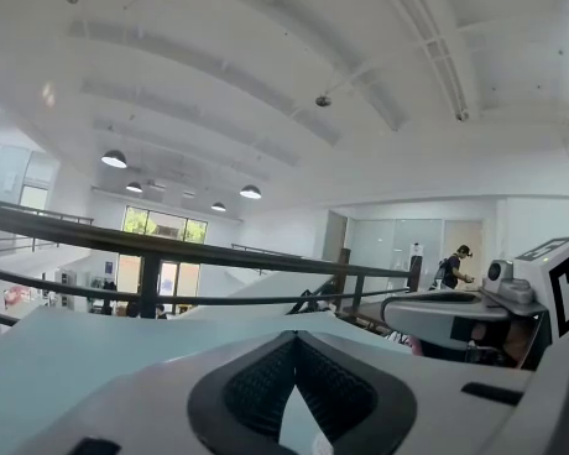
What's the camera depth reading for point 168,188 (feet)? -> 18.1 ft
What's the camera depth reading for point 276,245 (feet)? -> 17.7 ft
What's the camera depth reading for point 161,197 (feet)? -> 18.2 ft
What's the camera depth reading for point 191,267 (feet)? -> 22.0 ft
